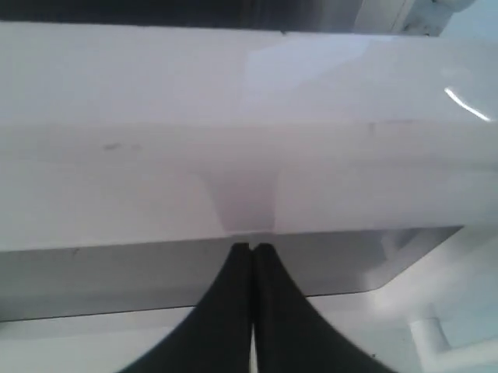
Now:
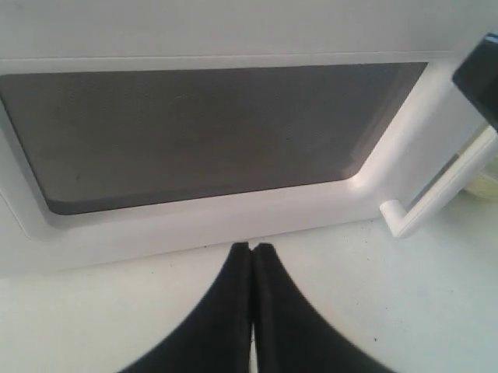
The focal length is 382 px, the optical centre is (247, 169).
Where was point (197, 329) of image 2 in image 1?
on the gripper
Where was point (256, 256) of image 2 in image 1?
on the gripper
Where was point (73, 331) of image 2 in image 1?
out of view
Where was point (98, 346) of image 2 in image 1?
out of view
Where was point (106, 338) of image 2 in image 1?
out of view
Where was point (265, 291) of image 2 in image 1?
on the gripper
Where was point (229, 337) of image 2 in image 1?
on the gripper
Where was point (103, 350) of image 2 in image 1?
out of view
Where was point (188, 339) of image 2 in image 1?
on the gripper
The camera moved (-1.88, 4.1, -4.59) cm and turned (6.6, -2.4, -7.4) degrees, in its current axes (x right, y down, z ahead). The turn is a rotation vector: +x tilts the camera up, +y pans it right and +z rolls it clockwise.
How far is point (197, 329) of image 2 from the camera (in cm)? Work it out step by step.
In image 1: it moves with the camera, so can't triangulate
Depth: about 7.2 cm
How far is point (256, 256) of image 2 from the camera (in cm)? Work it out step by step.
In image 1: it moves with the camera, so can't triangulate
Depth: about 10.6 cm
